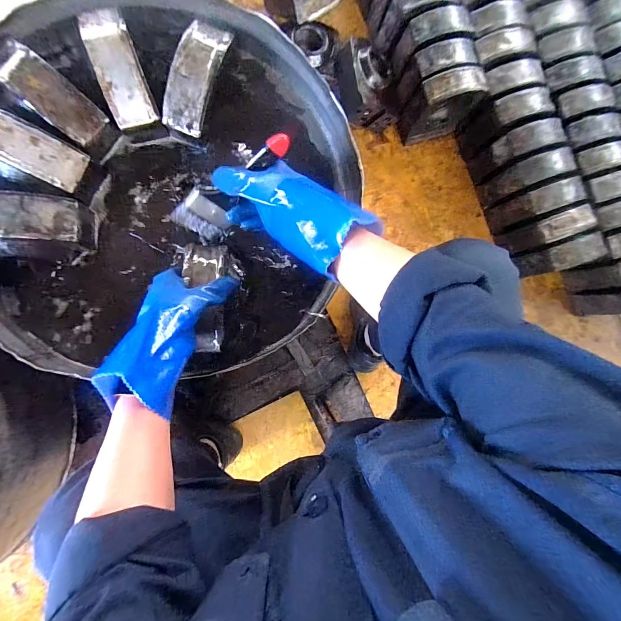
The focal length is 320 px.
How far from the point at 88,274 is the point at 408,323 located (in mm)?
472

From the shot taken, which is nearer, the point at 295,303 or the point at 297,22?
the point at 295,303

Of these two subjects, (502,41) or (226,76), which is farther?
(502,41)

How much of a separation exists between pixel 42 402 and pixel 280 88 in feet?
2.101

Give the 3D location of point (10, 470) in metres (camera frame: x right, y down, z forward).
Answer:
(-0.405, 0.216, 0.428)

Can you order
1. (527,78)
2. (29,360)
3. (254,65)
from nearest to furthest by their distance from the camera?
(29,360) → (254,65) → (527,78)

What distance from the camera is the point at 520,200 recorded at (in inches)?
30.57

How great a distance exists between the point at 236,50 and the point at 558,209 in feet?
2.463

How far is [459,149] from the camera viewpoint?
890 mm

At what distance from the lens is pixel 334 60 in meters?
0.782

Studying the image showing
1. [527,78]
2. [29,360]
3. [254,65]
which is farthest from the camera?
[527,78]

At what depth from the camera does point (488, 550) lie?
0.557 feet

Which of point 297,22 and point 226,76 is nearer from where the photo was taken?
point 226,76

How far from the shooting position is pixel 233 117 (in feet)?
1.805

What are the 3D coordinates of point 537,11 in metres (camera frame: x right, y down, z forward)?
(0.568, -0.747, 0.790)

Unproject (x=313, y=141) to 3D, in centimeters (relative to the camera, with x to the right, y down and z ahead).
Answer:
(0.6, -29.0, 54.5)

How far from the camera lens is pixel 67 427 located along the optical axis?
1.810 ft

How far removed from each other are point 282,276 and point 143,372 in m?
0.268

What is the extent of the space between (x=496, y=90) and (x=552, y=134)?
0.168 metres

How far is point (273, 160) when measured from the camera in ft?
1.260

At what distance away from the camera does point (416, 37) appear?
0.739 metres

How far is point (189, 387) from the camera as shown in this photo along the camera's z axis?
0.718 metres
